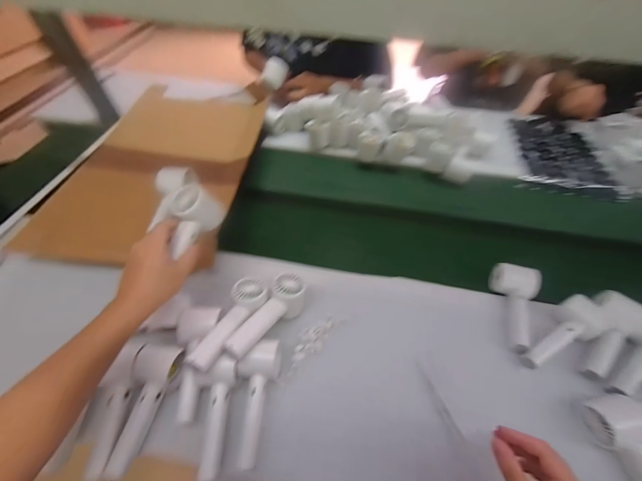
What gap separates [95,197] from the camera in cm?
66.7

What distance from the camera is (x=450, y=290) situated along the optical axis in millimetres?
544

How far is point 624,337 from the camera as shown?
43.2cm

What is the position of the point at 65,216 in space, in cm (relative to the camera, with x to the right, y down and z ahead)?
(-55.9, -5.2, 62.0)

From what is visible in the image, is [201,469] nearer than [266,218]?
Yes

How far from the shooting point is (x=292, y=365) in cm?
45.0

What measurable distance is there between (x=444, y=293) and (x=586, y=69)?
952mm

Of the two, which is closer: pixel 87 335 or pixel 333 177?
pixel 87 335

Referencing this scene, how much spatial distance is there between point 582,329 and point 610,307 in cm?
6.6

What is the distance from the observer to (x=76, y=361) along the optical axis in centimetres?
30.0

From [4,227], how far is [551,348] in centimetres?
104.8

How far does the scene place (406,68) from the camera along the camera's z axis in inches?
44.53

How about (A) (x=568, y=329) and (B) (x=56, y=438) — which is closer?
(B) (x=56, y=438)

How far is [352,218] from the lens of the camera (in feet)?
2.78

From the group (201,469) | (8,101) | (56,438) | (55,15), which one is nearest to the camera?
(56,438)

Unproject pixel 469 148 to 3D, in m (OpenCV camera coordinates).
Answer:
(0.372, -0.229, 0.708)

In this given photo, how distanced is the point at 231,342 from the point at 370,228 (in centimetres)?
54.1

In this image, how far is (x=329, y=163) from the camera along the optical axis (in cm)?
83.1

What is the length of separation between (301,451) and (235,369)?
5.97 inches

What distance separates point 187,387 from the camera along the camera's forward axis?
40.1cm

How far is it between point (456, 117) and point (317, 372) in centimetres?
68.2

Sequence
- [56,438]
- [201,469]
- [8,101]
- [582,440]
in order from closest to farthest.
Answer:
[56,438], [201,469], [582,440], [8,101]

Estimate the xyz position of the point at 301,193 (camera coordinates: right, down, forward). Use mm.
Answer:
(-60, -142, 857)
